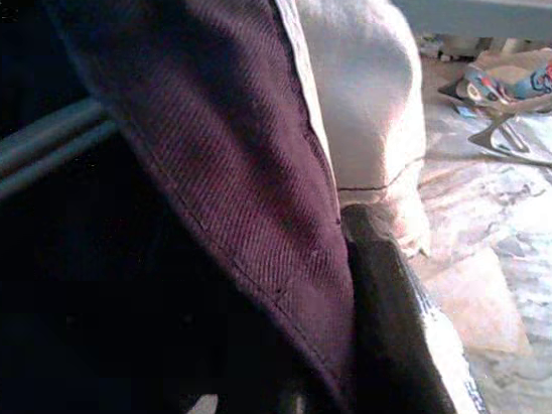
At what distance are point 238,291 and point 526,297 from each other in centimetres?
119.0

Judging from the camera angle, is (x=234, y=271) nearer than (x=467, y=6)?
Yes

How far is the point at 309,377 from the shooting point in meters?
0.05

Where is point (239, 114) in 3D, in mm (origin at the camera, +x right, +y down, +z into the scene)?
(-5, -14, 61)

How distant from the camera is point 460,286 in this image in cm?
103.1

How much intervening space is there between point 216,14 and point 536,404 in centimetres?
105.6

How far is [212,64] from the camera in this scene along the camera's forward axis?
0.06 meters

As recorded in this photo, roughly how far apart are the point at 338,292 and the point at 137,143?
0.04 metres

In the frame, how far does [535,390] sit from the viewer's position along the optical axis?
2.839 feet

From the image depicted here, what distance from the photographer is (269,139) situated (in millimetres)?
62

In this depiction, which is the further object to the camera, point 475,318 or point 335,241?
point 475,318

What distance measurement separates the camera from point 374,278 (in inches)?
2.50

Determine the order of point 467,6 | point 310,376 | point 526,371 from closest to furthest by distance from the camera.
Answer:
point 310,376 → point 467,6 → point 526,371

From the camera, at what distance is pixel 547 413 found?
83.5 cm

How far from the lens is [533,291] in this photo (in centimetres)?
104.7

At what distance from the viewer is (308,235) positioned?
0.200 ft

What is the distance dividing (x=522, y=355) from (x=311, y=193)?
107.2 centimetres

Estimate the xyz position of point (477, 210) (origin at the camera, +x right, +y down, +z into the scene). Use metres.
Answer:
(0.627, 0.009, 1.250)

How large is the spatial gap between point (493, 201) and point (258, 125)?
1411 millimetres

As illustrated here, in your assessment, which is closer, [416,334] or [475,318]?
[416,334]

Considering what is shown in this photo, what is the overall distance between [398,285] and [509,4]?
531 mm

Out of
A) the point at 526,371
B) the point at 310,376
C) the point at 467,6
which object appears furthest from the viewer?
the point at 526,371

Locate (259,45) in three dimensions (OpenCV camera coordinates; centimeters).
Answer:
(-0.3, -2.5, 6.2)
